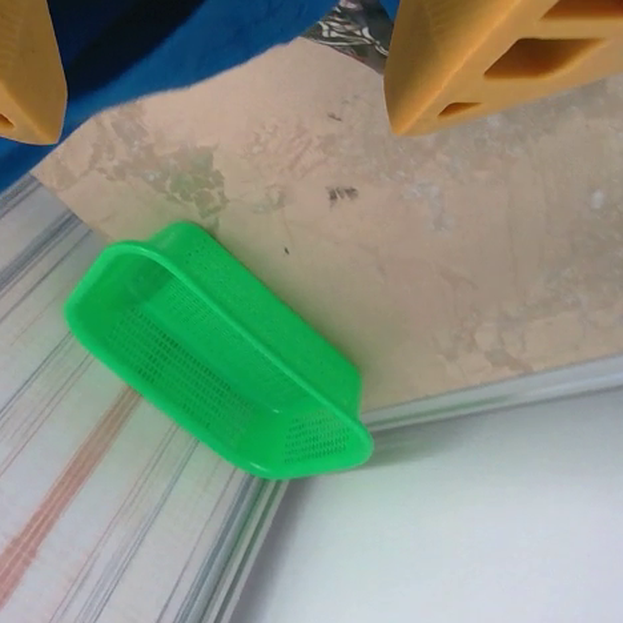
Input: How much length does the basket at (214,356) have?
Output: Approximately 14.7 inches.
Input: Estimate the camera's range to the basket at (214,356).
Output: Approximately 29.6 inches.
